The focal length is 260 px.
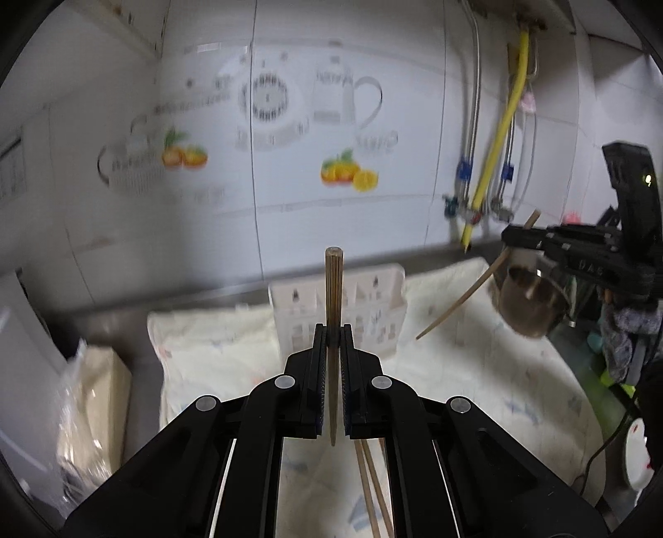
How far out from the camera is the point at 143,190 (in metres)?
0.266

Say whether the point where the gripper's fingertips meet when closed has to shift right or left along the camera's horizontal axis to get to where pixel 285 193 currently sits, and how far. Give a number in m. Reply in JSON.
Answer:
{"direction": "left", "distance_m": 0.070}

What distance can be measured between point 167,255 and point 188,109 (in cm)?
21.4

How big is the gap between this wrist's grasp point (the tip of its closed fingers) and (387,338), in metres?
0.271

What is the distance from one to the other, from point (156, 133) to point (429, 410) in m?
0.380

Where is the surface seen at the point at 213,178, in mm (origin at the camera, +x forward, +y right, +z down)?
(302, -162, -121)

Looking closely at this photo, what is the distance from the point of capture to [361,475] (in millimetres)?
235

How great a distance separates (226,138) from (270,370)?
34.5cm

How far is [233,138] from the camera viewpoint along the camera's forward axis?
286 millimetres

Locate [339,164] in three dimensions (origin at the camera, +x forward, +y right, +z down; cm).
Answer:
(36.1, 0.9, -15.5)

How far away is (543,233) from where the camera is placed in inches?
6.24

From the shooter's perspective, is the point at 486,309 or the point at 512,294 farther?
the point at 486,309

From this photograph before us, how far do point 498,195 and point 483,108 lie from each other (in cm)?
20.1

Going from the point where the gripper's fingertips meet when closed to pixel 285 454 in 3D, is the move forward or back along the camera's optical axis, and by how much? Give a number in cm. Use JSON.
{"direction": "forward", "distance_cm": 12.6}

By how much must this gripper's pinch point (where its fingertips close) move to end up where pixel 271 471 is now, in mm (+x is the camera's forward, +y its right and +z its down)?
(-85, -15, 14)

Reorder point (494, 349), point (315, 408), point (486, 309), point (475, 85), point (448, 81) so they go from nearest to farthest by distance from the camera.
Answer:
point (315, 408)
point (475, 85)
point (448, 81)
point (494, 349)
point (486, 309)

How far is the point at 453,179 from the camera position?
1.497 ft

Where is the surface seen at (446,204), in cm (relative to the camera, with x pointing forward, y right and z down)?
(47.8, 23.0, -13.0)

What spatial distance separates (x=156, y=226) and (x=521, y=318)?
0.676 metres

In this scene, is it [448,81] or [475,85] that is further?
[448,81]

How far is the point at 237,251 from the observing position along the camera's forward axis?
0.370m

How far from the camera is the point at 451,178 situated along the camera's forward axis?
1.485 ft

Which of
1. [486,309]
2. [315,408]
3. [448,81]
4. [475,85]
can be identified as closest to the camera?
[315,408]

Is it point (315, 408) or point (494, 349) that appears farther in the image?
point (494, 349)

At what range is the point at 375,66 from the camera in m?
0.293

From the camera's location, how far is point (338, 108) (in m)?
0.315

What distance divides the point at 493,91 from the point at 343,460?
72.1 centimetres
